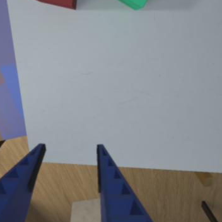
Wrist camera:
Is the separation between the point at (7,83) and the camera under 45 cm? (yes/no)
yes
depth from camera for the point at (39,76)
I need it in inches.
7 in
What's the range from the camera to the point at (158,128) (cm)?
25 cm
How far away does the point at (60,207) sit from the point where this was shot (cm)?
185 cm
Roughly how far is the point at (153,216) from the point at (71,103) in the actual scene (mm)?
2431 mm
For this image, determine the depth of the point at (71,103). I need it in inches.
8 in
